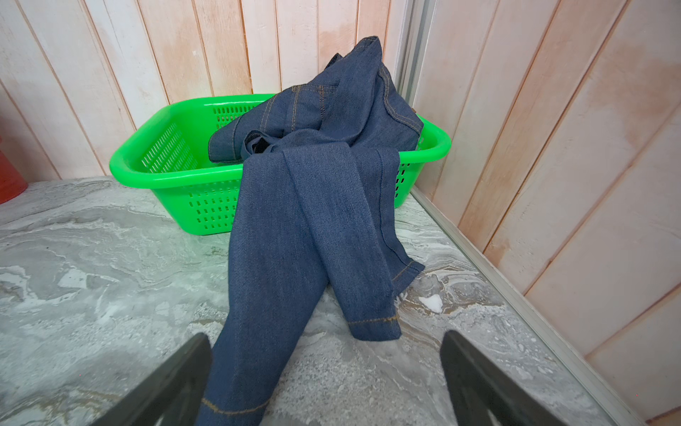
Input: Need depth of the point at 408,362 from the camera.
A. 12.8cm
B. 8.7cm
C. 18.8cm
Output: C. 18.8cm
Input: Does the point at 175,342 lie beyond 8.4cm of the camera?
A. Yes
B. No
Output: A. Yes
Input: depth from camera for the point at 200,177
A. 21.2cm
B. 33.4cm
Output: A. 21.2cm
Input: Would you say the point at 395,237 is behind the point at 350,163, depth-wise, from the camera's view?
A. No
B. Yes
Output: B. Yes
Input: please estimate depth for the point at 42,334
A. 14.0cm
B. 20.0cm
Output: B. 20.0cm
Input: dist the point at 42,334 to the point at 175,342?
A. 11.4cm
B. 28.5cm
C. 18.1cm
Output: A. 11.4cm
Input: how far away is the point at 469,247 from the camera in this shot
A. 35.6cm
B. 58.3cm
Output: A. 35.6cm
